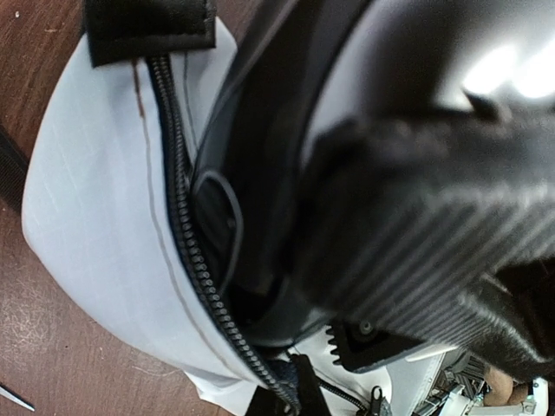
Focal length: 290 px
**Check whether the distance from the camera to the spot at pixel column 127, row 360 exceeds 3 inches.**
yes

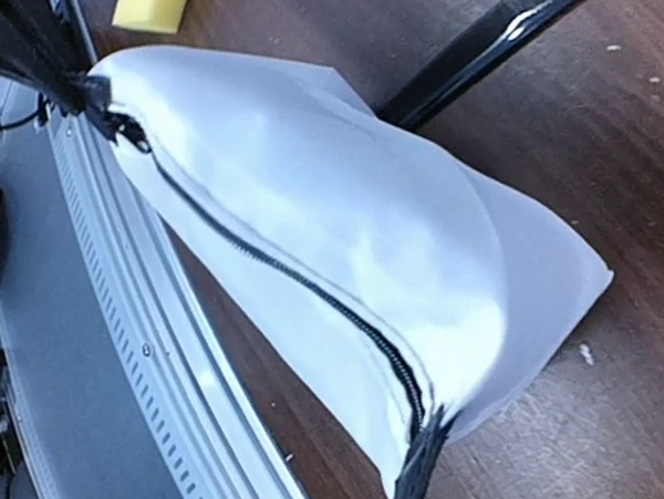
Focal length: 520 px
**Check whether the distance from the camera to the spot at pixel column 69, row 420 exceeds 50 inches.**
no

